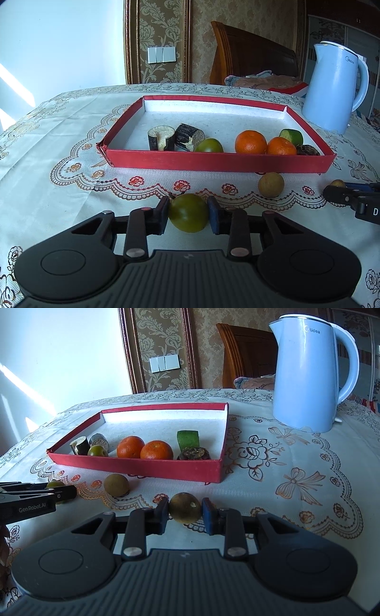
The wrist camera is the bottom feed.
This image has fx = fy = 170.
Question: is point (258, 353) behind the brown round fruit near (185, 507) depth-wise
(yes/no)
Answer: Yes

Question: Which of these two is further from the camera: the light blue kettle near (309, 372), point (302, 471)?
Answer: The light blue kettle near (309, 372) is deeper.

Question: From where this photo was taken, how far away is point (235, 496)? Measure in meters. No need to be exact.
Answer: Point (235, 496) sits about 0.18 meters away.

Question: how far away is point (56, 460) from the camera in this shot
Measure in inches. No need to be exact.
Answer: Somewhere near 11 inches.

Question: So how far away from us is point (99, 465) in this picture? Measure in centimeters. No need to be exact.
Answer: I'd estimate 24 centimeters.

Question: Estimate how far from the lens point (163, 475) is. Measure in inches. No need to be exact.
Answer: I'd say 9 inches.

